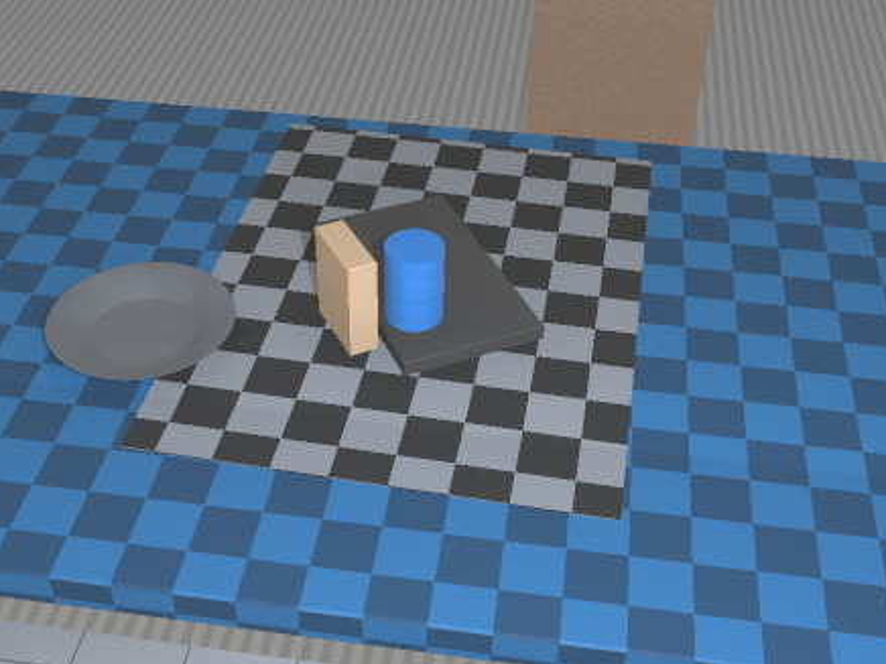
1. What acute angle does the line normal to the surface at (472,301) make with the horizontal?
approx. 90°
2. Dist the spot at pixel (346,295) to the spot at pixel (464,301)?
approx. 109 millimetres
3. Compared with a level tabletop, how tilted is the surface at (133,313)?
approx. 0°
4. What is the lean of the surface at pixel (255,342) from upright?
approx. 90°
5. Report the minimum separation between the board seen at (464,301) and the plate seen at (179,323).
approx. 95 millimetres
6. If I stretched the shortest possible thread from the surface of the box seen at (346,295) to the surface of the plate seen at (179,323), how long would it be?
approx. 64 millimetres
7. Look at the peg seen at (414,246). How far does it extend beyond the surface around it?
approx. 63 millimetres
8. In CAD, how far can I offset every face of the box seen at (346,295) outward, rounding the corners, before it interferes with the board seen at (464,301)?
approx. 6 millimetres
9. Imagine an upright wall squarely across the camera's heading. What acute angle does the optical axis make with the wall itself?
approx. 50°
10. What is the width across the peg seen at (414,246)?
approx. 45 millimetres
